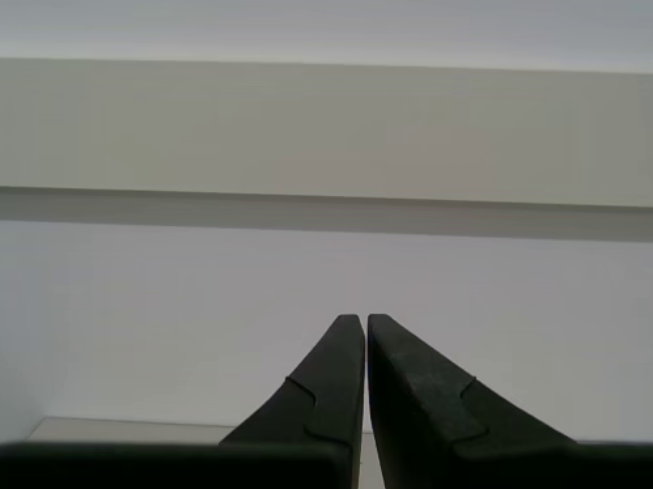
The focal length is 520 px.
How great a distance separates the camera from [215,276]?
53.8cm

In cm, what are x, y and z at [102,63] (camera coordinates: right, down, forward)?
(-18.7, -15.1, 42.6)

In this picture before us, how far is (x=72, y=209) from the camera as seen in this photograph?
50.6 centimetres

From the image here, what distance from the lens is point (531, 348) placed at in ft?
1.923

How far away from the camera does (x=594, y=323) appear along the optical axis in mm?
581

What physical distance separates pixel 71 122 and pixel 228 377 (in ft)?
1.015

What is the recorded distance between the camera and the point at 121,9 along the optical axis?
45.2cm

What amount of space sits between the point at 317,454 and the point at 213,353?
55.6 centimetres

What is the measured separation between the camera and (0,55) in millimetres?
431

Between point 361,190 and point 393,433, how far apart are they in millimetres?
405

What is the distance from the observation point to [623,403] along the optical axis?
617 millimetres

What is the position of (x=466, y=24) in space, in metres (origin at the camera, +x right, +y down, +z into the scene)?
(0.127, -0.200, 0.471)

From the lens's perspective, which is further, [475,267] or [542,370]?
[542,370]

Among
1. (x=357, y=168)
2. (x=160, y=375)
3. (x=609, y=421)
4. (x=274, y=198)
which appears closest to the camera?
(x=357, y=168)

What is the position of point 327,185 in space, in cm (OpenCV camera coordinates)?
(0.1, -5.4, 47.3)

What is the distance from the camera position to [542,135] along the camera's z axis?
47.2 centimetres

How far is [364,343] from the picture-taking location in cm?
9.0

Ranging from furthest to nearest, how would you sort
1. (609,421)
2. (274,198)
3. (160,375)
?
(609,421) > (160,375) > (274,198)

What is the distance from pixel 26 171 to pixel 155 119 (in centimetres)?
12.8

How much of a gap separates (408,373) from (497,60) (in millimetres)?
470

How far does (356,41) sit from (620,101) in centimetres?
24.3

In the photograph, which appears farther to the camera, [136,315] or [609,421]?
[609,421]
